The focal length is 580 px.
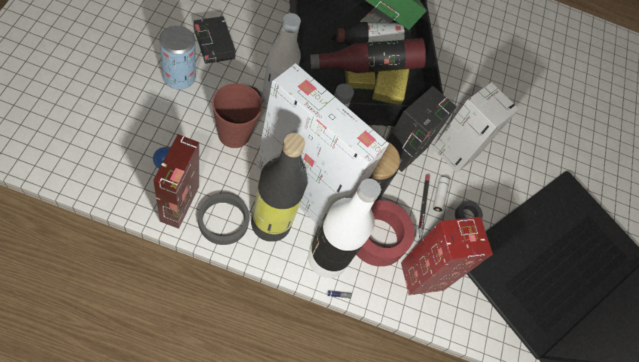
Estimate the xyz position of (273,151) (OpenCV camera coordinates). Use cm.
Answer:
(-8.2, -5.1, 103.4)

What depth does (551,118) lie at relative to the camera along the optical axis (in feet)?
4.352

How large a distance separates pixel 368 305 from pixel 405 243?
12.9cm

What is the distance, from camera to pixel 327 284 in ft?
3.463

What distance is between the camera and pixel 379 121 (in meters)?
1.217

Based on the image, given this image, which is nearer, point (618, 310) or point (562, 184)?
point (618, 310)

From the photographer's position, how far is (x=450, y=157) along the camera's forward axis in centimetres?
119.8

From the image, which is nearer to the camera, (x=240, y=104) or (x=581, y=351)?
(x=581, y=351)

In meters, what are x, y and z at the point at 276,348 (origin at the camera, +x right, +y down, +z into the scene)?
(-0.127, 0.497, 1.739)

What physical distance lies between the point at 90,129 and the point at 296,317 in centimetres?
93.2

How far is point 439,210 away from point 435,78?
11.31 inches

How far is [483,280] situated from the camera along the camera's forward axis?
1.102m

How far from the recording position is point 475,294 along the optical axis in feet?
3.610

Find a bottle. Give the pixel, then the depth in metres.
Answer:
[282, 53], 1.063 metres

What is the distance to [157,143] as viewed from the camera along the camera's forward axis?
1.118m

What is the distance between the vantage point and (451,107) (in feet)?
3.559

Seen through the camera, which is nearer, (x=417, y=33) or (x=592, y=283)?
(x=592, y=283)

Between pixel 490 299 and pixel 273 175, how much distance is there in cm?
49.6

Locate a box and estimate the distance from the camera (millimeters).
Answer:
(214,39), 1216 millimeters
